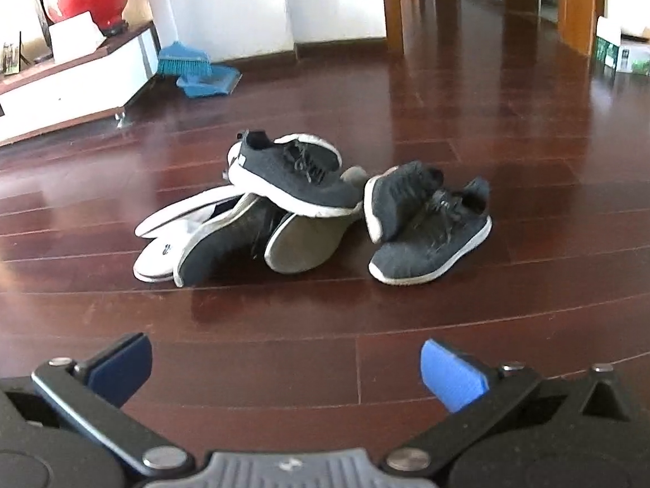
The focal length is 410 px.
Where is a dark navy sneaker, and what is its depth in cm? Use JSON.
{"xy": [282, 173], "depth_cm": 69.0}
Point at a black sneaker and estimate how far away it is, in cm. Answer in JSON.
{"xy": [453, 223], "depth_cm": 64.2}
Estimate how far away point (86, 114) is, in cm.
141.1
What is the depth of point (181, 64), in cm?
151.8
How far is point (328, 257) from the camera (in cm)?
74.1
